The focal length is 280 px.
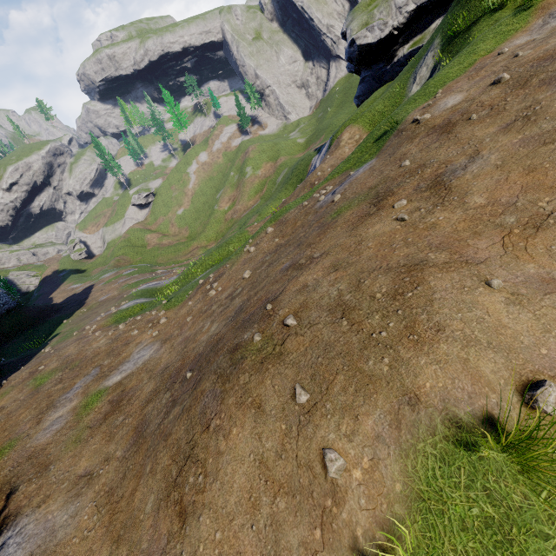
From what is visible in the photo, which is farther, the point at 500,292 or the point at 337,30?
the point at 337,30

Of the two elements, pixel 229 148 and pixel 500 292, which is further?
pixel 229 148

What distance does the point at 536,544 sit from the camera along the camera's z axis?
2213mm

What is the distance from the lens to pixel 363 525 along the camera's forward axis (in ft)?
8.87

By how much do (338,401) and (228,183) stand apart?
67.6 metres

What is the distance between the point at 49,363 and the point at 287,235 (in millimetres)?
12826

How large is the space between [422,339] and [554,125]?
5.43 metres

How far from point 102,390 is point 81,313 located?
2256 centimetres

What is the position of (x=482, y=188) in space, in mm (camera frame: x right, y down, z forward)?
(3780, -1661, 5137)

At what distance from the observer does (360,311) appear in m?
3.97

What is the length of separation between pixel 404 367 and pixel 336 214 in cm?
558

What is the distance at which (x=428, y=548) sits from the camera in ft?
8.10

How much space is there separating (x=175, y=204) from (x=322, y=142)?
1615 inches

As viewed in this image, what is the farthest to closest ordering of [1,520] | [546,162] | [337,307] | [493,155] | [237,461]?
[1,520]
[493,155]
[546,162]
[337,307]
[237,461]

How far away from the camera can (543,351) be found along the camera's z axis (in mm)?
2906

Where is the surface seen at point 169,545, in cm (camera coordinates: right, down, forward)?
(-147, 362, 377)

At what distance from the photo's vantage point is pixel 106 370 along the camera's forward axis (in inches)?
400

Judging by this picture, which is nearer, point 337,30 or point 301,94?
point 337,30

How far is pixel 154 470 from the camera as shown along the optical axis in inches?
189

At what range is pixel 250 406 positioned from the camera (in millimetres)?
3836

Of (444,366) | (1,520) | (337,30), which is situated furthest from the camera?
(337,30)

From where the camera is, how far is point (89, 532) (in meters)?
4.99

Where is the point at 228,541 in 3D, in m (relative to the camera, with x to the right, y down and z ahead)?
(-0.58, 3.09, 3.26)
